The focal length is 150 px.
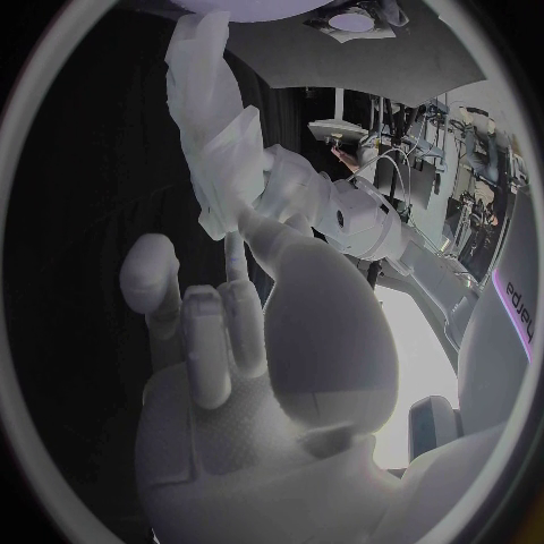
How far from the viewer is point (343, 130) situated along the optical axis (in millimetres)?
1141

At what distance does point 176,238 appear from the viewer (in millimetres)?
623

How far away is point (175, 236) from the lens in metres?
0.613

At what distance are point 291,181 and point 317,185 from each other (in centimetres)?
3.9

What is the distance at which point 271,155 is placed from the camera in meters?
0.162

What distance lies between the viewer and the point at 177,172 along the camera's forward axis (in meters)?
0.539

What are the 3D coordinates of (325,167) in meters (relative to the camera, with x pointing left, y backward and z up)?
(-0.979, -2.243, 1.409)

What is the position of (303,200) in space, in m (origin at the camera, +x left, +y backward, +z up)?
(-0.048, -0.195, 0.078)

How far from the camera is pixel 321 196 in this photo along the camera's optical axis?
0.632ft

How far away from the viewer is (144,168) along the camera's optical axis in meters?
0.394

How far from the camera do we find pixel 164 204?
1.720 feet

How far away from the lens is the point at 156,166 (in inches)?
17.31

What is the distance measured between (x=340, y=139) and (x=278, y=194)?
80.74 inches

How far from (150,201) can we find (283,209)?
1.817 feet

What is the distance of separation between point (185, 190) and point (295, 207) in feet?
2.057

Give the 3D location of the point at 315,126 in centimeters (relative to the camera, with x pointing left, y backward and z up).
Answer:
(-48.1, -122.8, 116.7)
